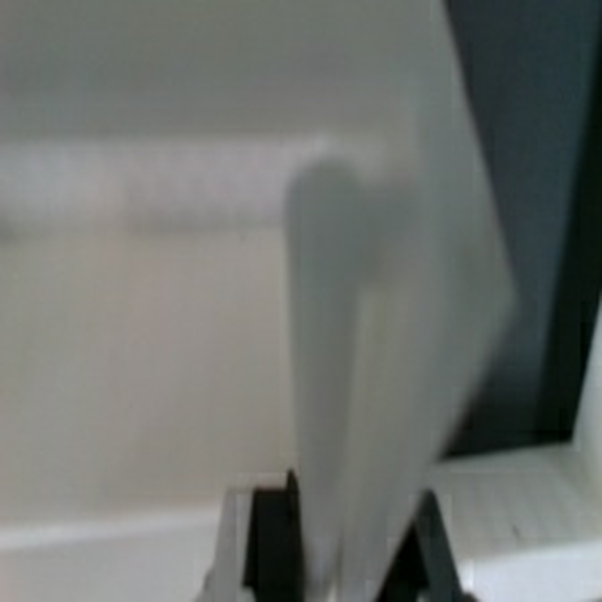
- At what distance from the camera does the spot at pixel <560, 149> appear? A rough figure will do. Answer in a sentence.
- Seen from the camera, the spot at pixel <560, 149> lies at a depth of 14 cm.
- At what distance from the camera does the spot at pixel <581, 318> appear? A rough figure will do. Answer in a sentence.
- Seen from the camera, the spot at pixel <581, 318> lies at a depth of 16 cm.
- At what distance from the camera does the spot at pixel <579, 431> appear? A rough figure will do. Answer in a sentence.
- Seen from the camera, the spot at pixel <579, 431> lies at a depth of 18 cm.
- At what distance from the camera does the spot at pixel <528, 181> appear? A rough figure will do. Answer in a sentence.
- Seen from the camera, the spot at pixel <528, 181> lies at a depth of 15 cm.
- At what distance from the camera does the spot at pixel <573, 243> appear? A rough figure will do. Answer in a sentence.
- Seen from the camera, the spot at pixel <573, 243> lies at a depth of 15 cm.
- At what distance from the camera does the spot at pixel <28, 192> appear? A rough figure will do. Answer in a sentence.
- Seen from the camera, the spot at pixel <28, 192> lies at a depth of 8 cm.
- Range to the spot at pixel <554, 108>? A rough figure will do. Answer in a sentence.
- The distance between the lens and the spot at pixel <554, 108> is 14 cm.
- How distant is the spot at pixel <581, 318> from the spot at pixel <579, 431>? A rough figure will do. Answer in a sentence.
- The distance separating the spot at pixel <579, 431> and the spot at pixel <581, 318> is roughly 3 cm.
